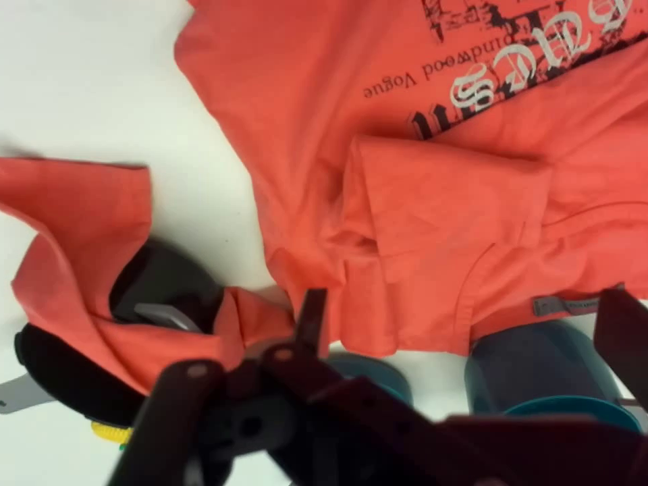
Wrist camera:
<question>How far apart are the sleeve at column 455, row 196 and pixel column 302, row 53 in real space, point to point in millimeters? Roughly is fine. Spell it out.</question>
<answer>one hundred twenty-two millimetres</answer>
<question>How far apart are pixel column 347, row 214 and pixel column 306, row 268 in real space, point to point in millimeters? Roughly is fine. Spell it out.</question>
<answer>fifty-six millimetres</answer>
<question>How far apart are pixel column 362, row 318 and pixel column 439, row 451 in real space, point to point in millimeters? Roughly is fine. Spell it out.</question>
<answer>three hundred one millimetres</answer>
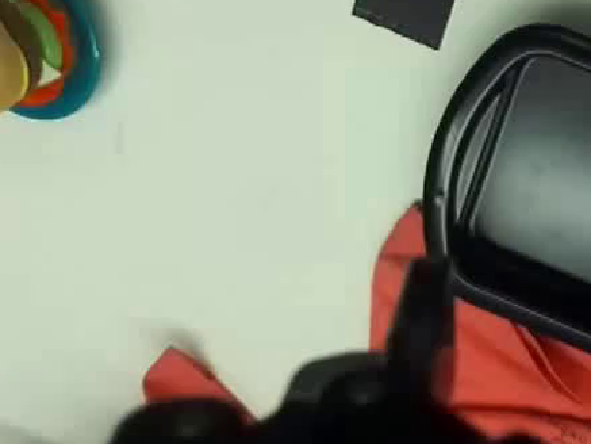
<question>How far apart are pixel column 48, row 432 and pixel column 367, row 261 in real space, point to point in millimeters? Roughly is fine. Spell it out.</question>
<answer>two hundred seventy-six millimetres</answer>
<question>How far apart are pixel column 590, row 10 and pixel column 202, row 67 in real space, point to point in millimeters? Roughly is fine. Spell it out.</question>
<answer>two hundred seventeen millimetres</answer>
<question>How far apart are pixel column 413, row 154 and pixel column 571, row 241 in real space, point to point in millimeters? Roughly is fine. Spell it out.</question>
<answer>ninety-seven millimetres</answer>
